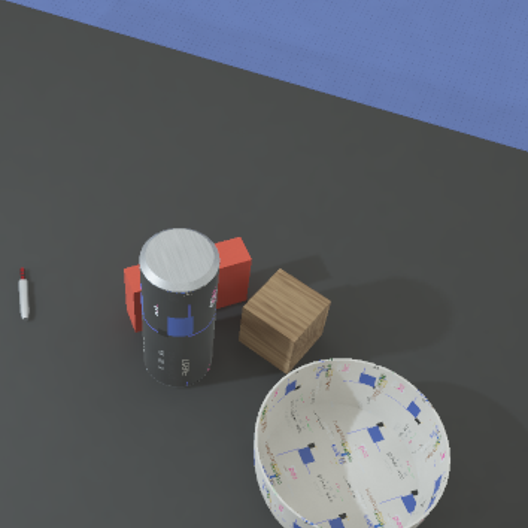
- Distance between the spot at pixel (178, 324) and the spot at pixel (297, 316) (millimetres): 106 mm
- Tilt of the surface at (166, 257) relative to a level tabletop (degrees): 0 deg
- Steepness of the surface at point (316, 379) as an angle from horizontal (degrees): 84 deg
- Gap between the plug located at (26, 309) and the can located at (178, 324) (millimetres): 98 mm
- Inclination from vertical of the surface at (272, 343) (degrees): 0 deg
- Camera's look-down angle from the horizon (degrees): 53 deg
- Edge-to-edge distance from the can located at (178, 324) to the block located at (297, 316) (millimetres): 25 mm
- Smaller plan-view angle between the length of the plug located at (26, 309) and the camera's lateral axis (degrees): 77 deg
